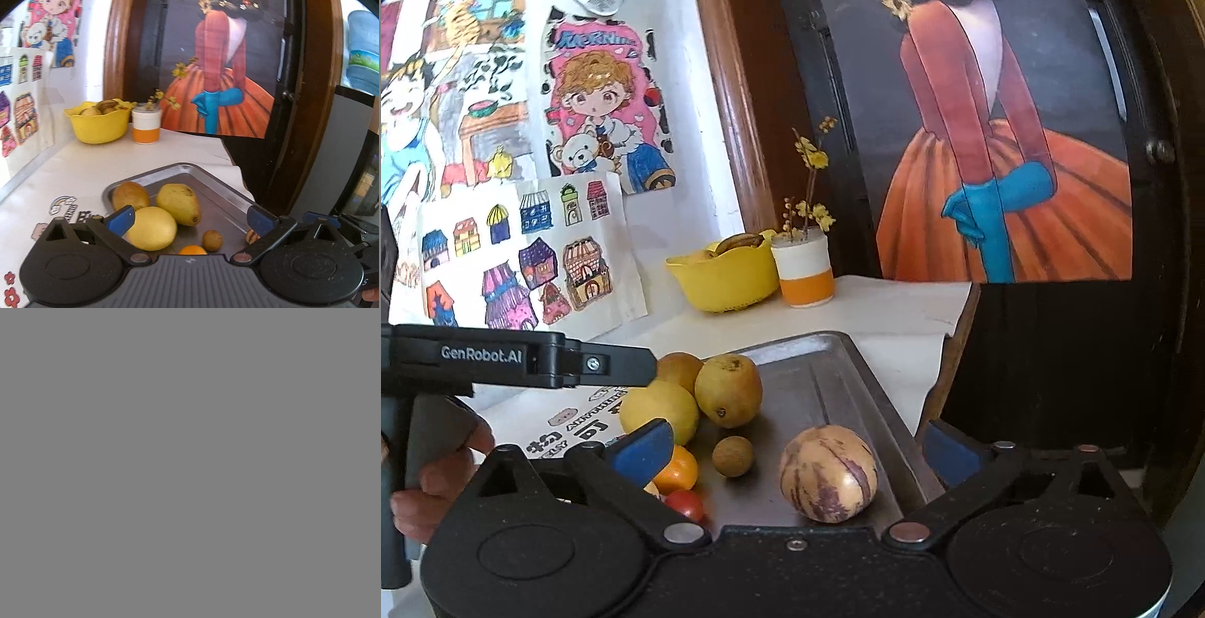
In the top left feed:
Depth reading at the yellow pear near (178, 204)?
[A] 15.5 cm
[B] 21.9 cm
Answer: B
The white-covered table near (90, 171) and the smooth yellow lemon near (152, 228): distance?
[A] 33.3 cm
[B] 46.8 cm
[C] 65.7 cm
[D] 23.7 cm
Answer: D
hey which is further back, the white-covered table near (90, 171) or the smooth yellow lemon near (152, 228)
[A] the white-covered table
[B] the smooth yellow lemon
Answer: A
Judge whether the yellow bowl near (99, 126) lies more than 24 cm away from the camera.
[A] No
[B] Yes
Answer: B
